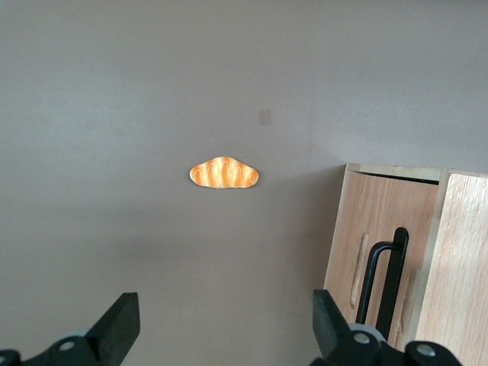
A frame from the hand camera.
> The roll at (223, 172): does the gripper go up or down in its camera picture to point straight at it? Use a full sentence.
To aim directly at the roll at (223, 172), the end effector must shift, in its own camera frame, up.
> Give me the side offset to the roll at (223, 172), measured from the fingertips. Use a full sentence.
The TCP must translate sideways to align with the roll at (223, 172), by 31 mm left.
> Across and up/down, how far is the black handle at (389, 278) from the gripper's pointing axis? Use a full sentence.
The alignment correction needed for the black handle at (389, 278) in the gripper's own frame is 189 mm right and 91 mm down.
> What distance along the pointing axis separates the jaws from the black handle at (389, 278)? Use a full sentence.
The approach-axis offset between the TCP and the black handle at (389, 278) is 184 mm.
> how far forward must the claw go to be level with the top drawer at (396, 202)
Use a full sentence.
Projected onto the approach axis, the distance from the fingertips to the top drawer at (396, 202) comes to 217 mm.
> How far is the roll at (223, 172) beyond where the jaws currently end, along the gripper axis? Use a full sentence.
In the gripper's forward direction, the gap from the tips to the roll at (223, 172) measures 420 mm.
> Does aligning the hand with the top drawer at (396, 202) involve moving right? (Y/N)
Y.
